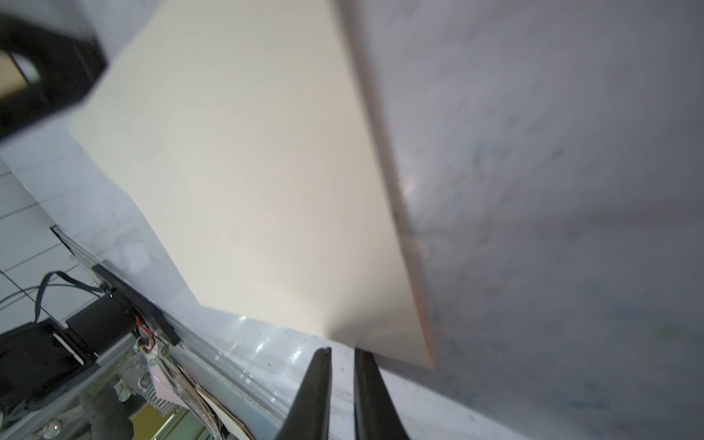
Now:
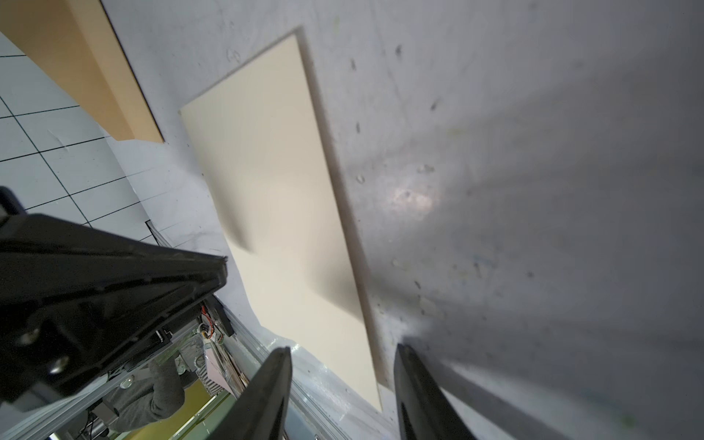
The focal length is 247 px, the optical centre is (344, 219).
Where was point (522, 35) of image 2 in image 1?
out of view
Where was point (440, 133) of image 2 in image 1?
out of view
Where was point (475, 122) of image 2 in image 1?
out of view
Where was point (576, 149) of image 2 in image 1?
out of view
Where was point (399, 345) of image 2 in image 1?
moved
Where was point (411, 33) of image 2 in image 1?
out of view
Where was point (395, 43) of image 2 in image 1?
out of view
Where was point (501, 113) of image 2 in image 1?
out of view
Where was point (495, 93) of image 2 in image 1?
out of view
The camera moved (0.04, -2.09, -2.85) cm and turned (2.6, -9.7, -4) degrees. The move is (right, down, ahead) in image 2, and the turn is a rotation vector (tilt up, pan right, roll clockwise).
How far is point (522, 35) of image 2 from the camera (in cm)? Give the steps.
Same point in image 1: out of view, so can't triangulate
Depth ≈ 4.0 cm
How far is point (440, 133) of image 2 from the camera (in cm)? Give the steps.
Same point in image 1: out of view, so can't triangulate
Depth ≈ 5.3 cm
